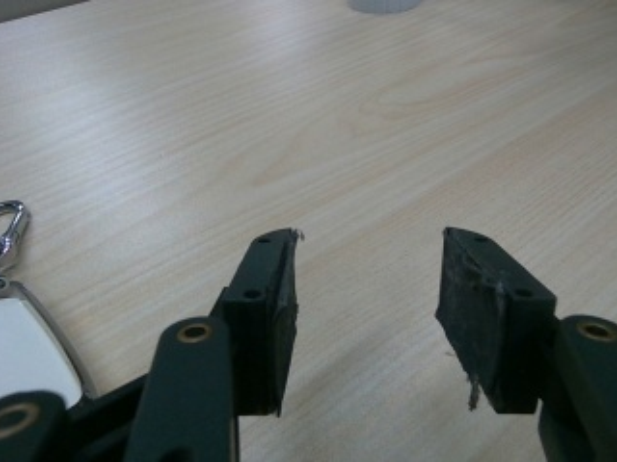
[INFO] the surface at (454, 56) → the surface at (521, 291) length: 22.9 cm.
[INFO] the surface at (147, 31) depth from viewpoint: 34.0 cm.
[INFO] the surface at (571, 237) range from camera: 15.0 cm.
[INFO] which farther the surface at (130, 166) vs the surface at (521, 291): The surface at (130, 166).
